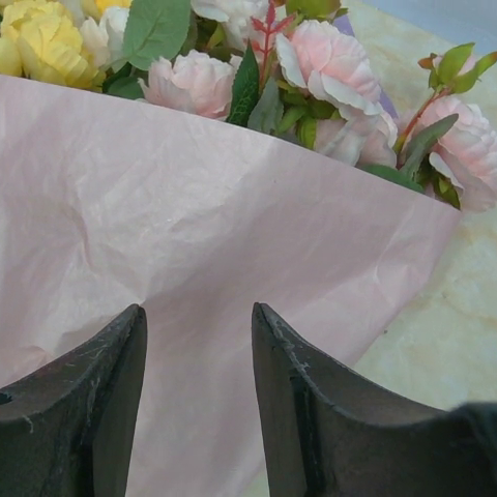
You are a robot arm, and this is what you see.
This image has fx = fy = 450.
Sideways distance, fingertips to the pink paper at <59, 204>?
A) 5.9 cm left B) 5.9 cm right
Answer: A) 5.9 cm left
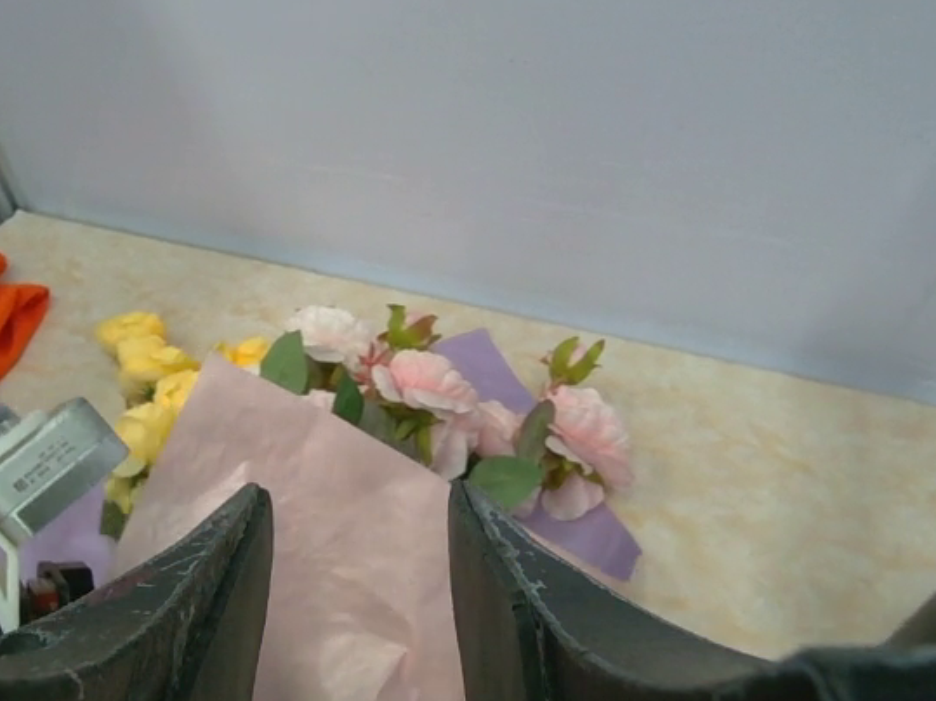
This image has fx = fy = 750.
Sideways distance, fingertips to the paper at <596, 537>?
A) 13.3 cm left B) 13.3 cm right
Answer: B) 13.3 cm right
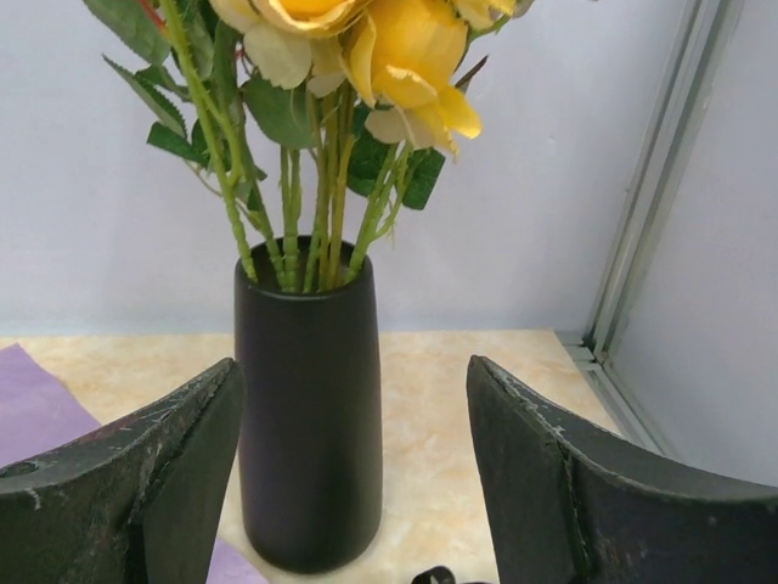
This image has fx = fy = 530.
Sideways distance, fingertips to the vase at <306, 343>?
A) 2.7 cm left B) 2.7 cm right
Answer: A) 2.7 cm left
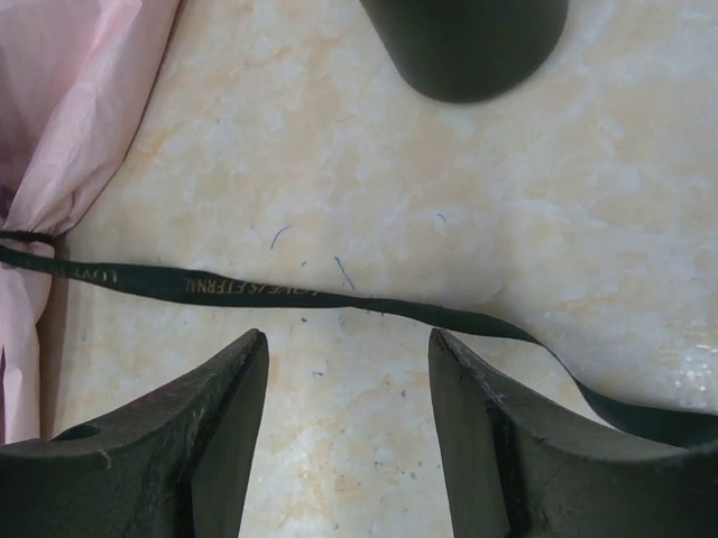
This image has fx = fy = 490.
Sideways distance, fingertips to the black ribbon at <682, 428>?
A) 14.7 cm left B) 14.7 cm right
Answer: B) 14.7 cm right
